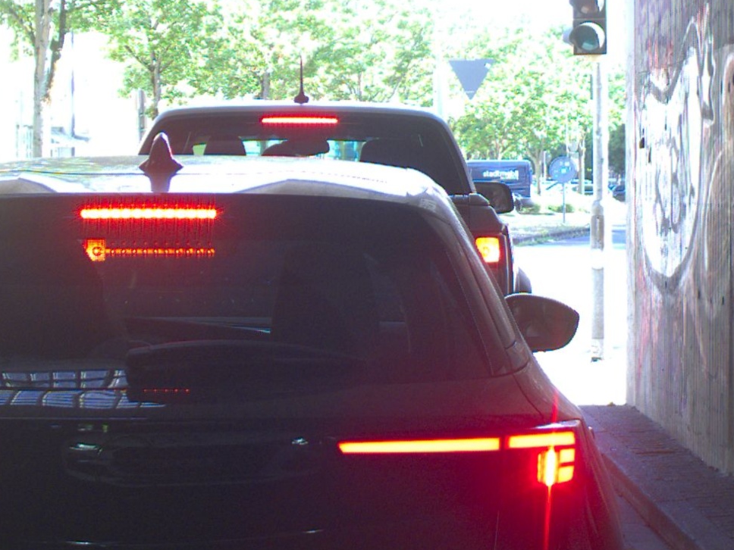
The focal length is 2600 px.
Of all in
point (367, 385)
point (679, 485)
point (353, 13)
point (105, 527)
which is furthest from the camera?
point (353, 13)

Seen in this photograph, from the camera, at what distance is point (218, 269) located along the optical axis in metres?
4.72

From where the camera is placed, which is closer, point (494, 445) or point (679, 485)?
point (494, 445)

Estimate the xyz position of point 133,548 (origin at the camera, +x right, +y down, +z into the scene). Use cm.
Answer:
(-39, 45, 436)

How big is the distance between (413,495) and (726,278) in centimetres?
856

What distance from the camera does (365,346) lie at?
4550 millimetres

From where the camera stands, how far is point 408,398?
451 centimetres

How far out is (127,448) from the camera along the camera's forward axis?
428 centimetres

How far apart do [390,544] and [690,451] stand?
30.1 ft

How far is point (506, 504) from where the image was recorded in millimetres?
4478

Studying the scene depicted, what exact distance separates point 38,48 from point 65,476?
6399 centimetres

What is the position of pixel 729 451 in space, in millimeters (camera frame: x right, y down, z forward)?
(1762, 852, 12663)

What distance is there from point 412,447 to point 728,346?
851 centimetres

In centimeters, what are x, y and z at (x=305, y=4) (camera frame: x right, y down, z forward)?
(-186, -807, 7770)

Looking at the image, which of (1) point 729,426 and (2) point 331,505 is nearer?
(2) point 331,505

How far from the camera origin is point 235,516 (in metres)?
4.30

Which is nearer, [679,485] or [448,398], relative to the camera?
[448,398]

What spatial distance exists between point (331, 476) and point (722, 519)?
6762 mm

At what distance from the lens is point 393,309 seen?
15.4 ft

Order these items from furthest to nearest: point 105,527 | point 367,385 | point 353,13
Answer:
point 353,13, point 367,385, point 105,527

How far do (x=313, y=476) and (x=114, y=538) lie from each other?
1.15 feet

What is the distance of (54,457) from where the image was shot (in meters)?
4.33

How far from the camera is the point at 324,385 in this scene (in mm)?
4529
